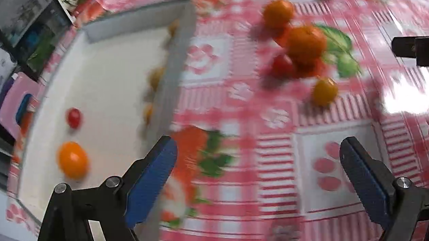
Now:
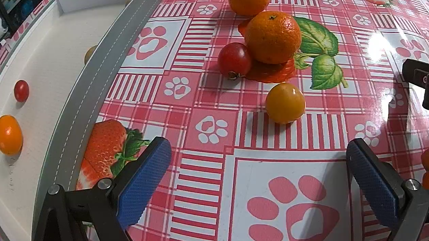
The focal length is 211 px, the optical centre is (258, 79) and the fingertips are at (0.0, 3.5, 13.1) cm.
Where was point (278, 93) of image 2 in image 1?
[319, 85]
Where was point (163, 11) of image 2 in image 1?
[203, 30]
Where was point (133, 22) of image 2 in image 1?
[183, 43]
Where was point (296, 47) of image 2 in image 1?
[324, 50]
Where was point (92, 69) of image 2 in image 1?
[168, 88]
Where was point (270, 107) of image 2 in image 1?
[314, 96]
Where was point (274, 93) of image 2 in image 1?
[316, 86]
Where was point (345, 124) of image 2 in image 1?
[366, 100]
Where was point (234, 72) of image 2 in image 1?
[284, 74]
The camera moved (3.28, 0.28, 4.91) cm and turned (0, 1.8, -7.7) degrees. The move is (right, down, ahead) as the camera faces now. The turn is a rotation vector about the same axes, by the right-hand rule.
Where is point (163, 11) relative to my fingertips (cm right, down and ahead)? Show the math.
Match in image 1: (203, 30)
Lens distortion: too large to triangulate
Estimated depth ≈ 20.0 cm
Right of the camera ≈ -10.0 cm
Down from the camera ≈ -7.2 cm
Offset = (right, down, depth) - fingertips = (-10.0, -7.2, 20.0) - (0.0, 3.5, 13.1) = (-10.0, -10.7, 6.9) cm
Would the fingertips close on that exact spot? no
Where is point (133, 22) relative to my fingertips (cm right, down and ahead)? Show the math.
Match in image 1: (183, 43)
Lens distortion: too large to triangulate
Estimated depth ≈ 16.2 cm
Right of the camera ≈ -11.3 cm
Down from the camera ≈ -5.2 cm
Offset = (right, down, depth) - fingertips = (-11.3, -5.2, 16.2) - (0.0, 3.5, 13.1) = (-11.3, -8.7, 3.1) cm
Would the fingertips close on that exact spot? no
